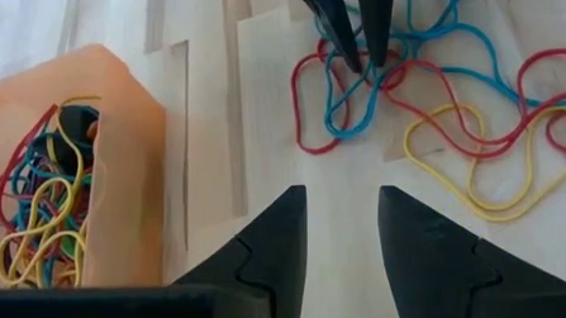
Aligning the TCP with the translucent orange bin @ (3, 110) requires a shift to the left.
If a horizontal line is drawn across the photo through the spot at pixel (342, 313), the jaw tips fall above it.
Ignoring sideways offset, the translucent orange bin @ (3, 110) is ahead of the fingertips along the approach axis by 189 millimetres.
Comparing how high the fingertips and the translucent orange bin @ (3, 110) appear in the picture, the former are lower.
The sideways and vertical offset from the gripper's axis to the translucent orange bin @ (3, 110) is 234 millimetres left and 32 millimetres down.
